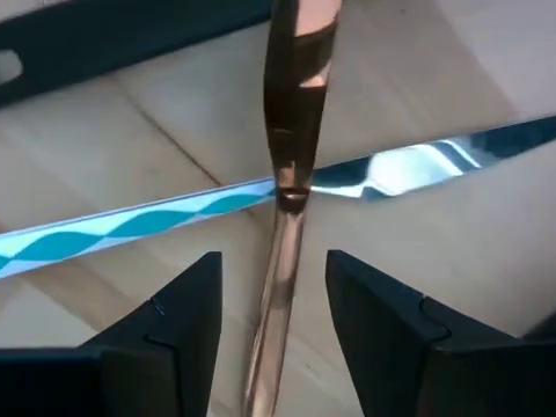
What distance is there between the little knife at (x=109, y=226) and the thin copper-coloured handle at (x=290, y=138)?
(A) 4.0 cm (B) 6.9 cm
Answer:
B
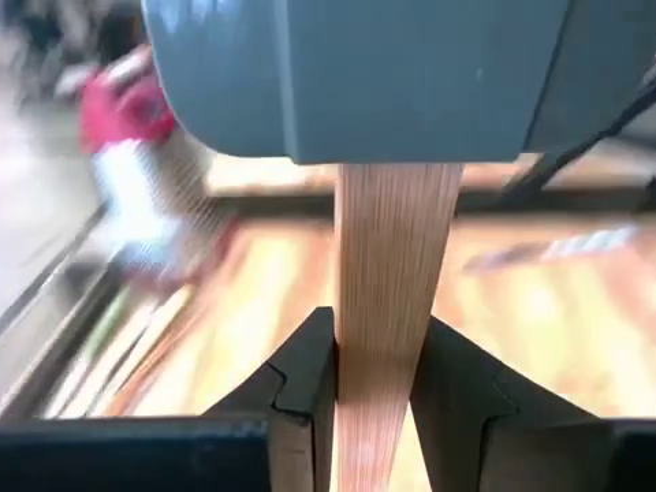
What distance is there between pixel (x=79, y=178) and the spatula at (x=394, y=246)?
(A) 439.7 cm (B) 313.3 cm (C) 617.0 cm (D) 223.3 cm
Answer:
B
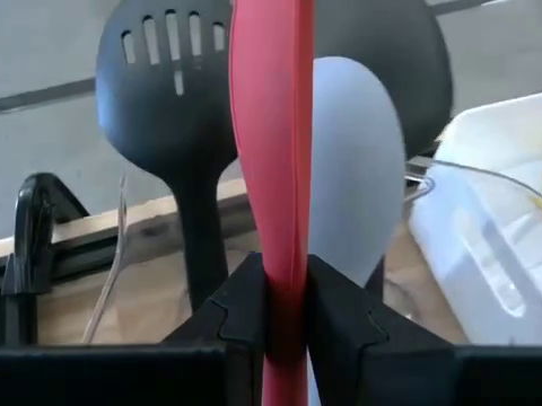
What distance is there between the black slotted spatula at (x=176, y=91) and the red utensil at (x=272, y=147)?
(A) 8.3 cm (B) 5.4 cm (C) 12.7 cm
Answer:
A
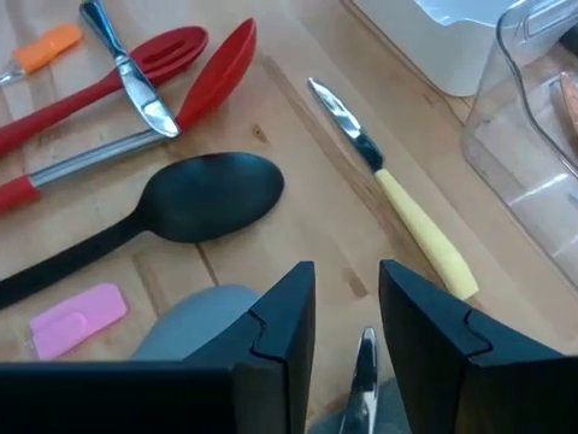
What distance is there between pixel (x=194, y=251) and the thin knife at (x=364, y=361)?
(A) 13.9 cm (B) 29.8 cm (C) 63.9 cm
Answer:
A
